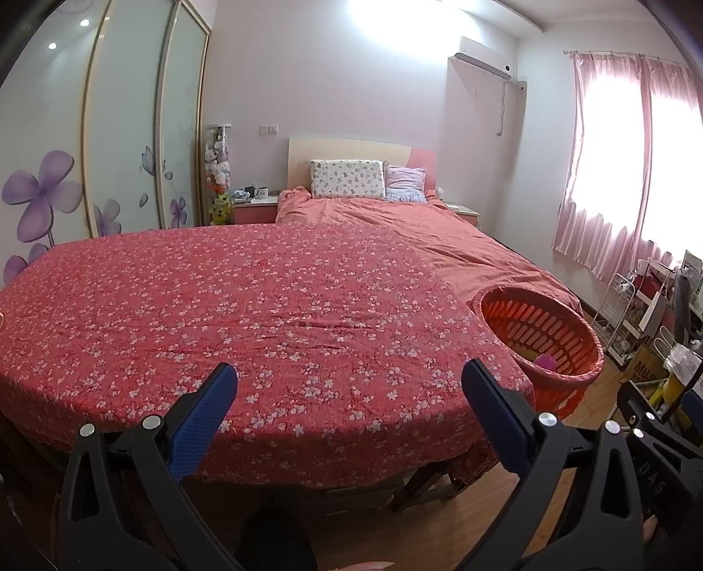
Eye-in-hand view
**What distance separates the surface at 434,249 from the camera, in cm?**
about 138.6 cm

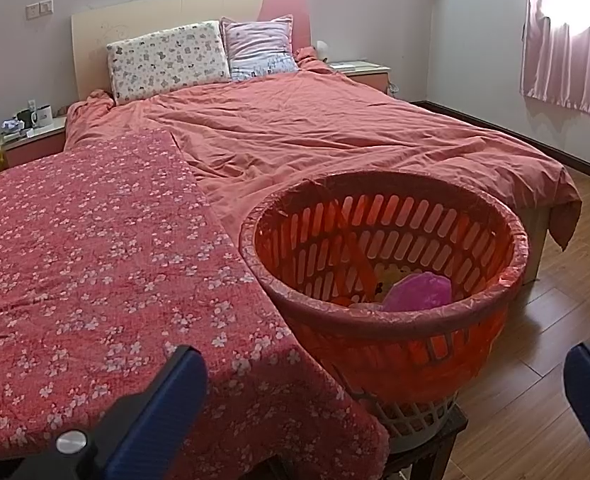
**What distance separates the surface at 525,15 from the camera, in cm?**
about 224.4 cm

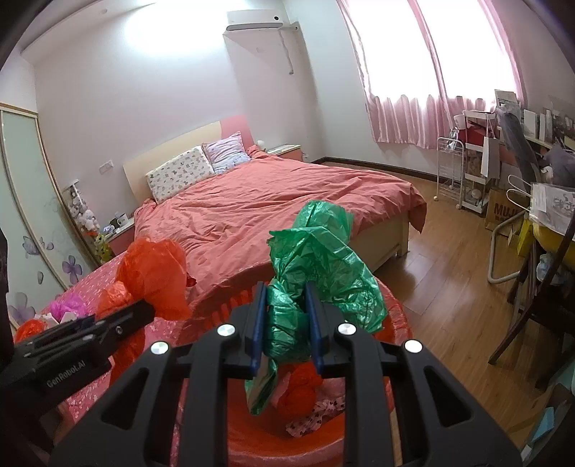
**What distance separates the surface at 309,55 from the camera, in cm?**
about 229.3 cm

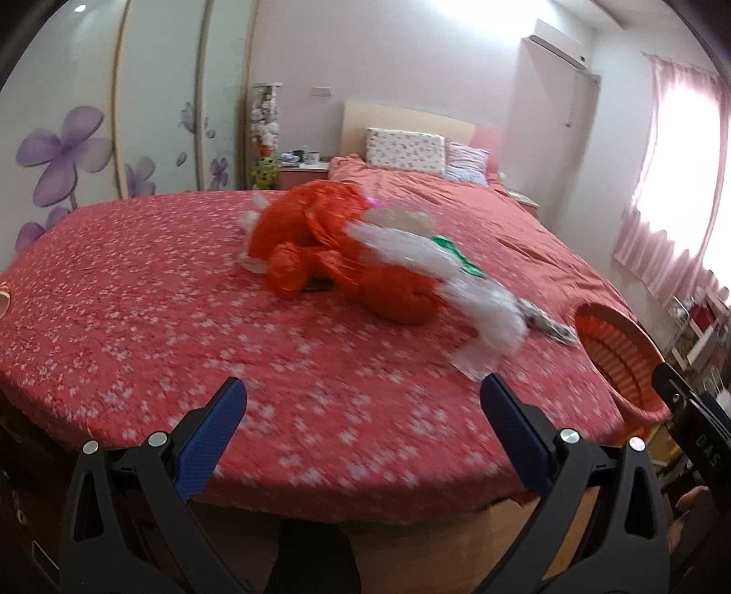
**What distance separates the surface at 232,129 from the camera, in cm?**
about 181.6 cm

